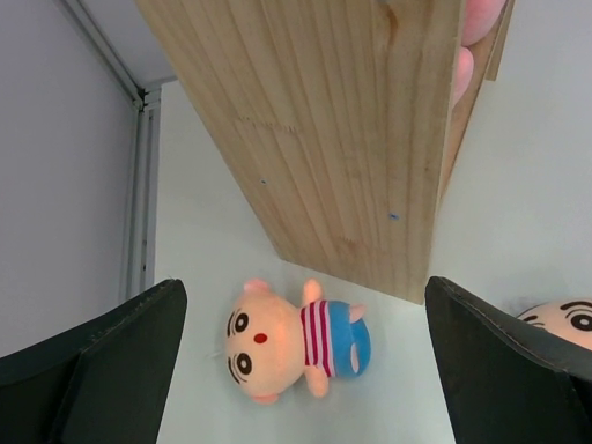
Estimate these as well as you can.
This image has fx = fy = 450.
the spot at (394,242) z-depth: 0.434 m
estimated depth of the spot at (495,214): 0.593 m
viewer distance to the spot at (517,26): 0.745 m
